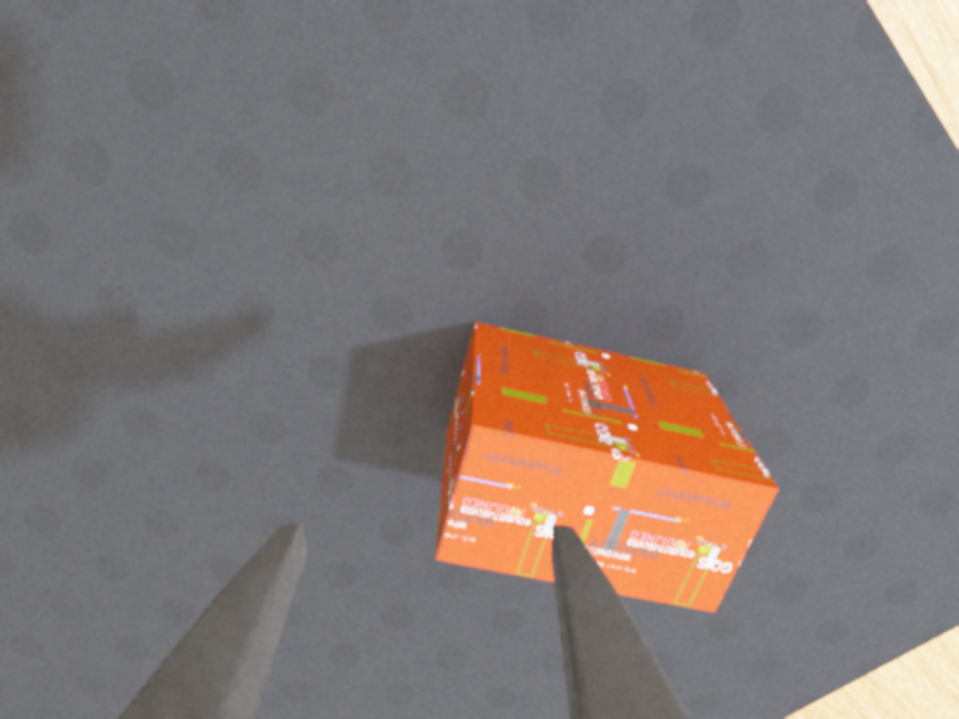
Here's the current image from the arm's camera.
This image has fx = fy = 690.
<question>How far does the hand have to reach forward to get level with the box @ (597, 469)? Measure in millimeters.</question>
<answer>72mm.</answer>
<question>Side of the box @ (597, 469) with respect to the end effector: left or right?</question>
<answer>Right.</answer>
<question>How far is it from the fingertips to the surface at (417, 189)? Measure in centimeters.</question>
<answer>15.5cm.</answer>
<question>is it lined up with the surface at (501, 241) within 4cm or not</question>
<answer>Yes.</answer>
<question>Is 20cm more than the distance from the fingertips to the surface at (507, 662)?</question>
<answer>No.</answer>
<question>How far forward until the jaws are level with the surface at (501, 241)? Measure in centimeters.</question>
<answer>15.2cm.</answer>
